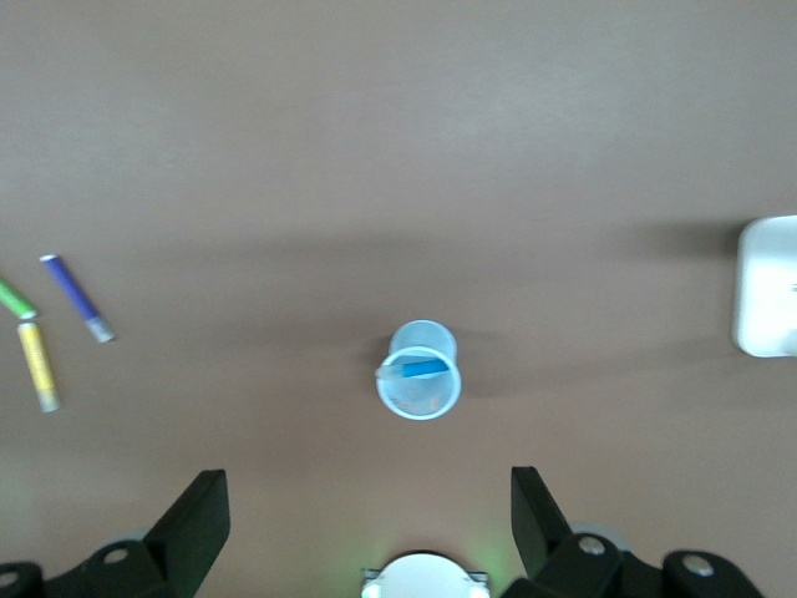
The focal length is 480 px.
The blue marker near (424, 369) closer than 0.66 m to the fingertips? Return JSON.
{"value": true}
